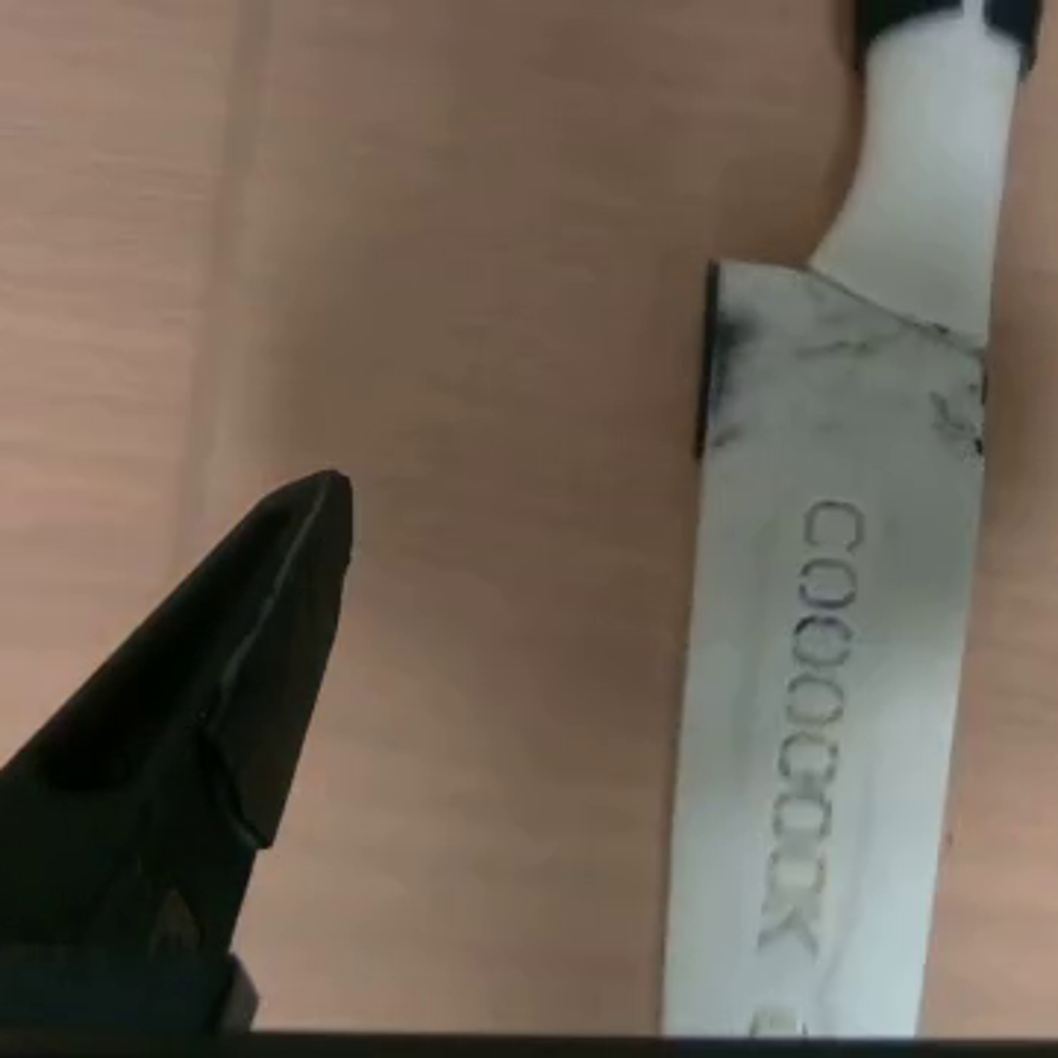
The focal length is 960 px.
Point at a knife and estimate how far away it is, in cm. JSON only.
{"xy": [847, 733], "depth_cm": 15.5}
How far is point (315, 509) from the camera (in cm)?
11.0
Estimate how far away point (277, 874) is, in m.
0.163
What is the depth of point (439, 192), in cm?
16.7
